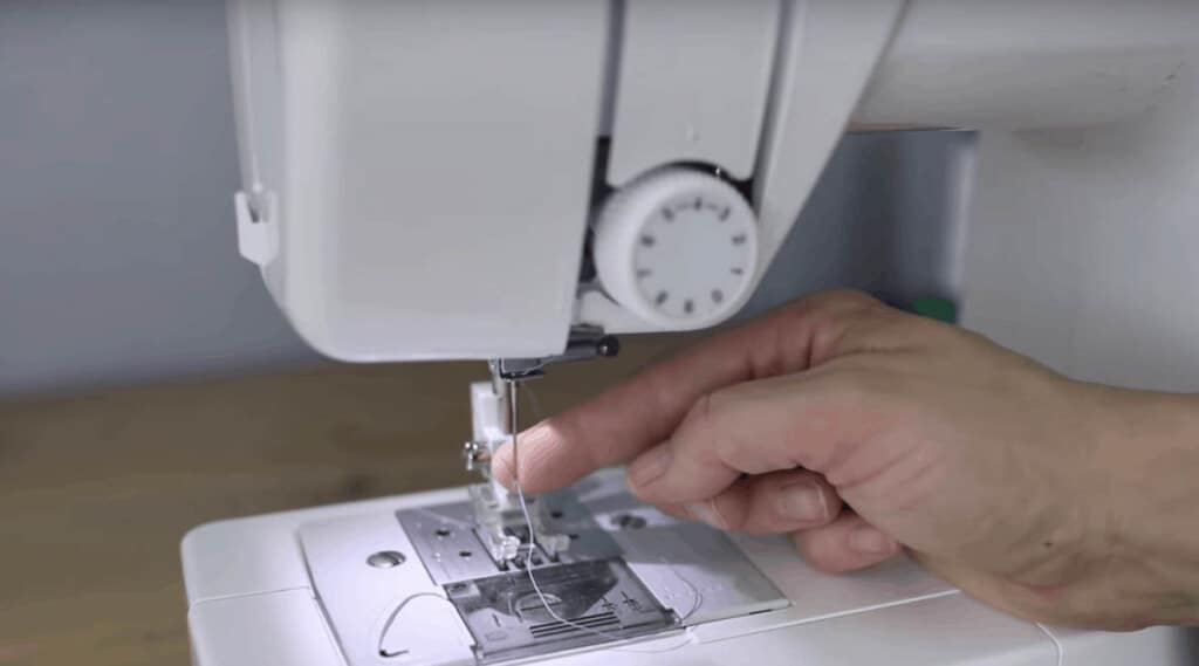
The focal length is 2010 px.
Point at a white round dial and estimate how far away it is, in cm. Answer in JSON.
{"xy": [678, 248], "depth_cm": 36.4}
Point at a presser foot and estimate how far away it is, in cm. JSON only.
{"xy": [513, 528], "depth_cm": 43.4}
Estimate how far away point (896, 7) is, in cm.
36.9
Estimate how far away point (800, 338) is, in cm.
44.1
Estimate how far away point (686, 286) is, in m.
0.37
